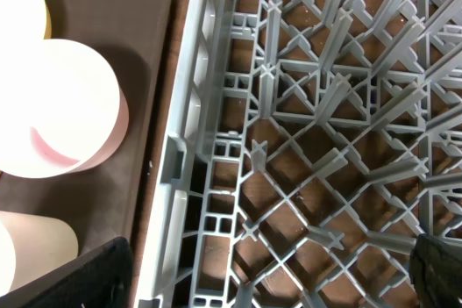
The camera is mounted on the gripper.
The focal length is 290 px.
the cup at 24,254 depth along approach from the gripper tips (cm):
7
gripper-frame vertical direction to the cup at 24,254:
down
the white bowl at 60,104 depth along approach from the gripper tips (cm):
19
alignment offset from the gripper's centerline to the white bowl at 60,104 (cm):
20 left; 0 up
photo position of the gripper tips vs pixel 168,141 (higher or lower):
lower
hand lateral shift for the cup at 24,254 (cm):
16 left
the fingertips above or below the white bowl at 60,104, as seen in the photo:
below
